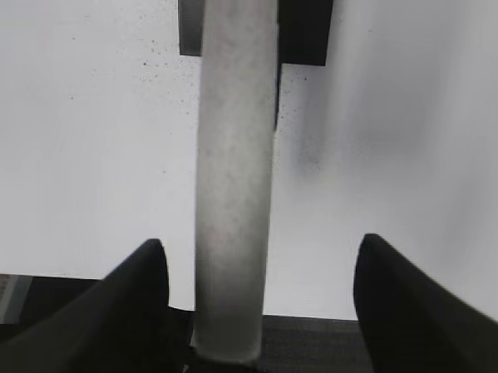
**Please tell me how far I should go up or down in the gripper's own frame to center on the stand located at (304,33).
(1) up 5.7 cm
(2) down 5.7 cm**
1

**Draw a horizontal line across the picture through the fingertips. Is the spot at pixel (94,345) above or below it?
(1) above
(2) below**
2

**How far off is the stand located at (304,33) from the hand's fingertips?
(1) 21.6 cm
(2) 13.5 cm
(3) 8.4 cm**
2

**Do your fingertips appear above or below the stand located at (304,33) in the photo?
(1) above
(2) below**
2

